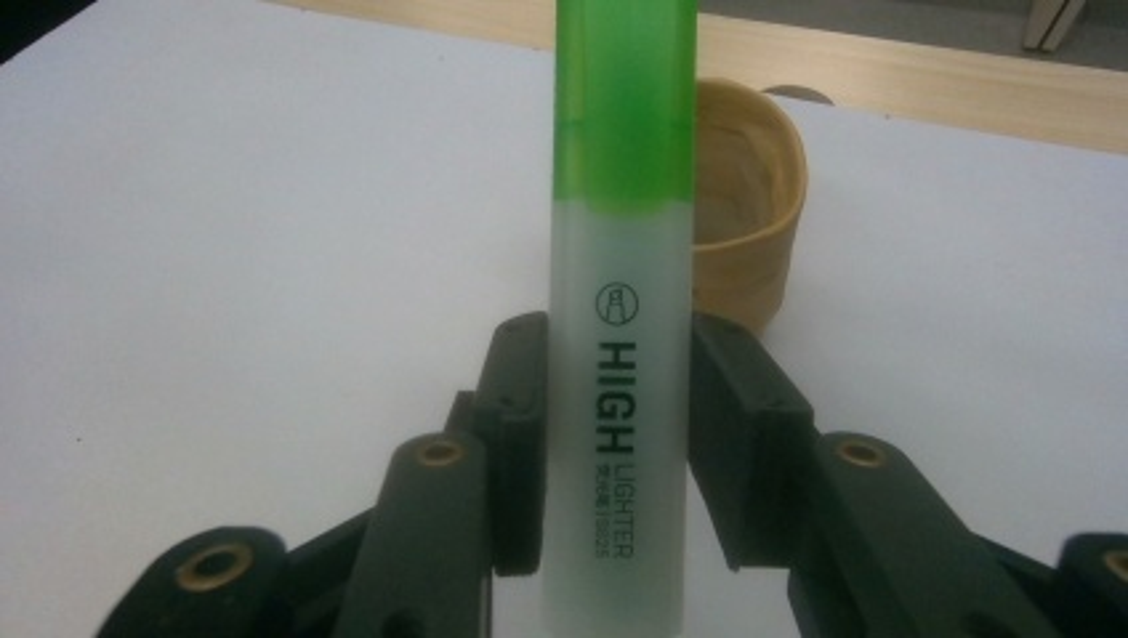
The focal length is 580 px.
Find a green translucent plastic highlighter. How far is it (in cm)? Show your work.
Position in the image: (621, 301)
Edges: (552, 317), (687, 320)
Span in pixels = √((687 − 552)² + (320 − 317)²) = 135 px
Actual span ≈ 2.0 cm
Distance from the camera = focal length × actual span / span in pixels = 580 × 2.0 / 135 = 8.6 cm
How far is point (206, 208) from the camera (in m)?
0.32
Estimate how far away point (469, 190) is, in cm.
29.6
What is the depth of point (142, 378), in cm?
25.8
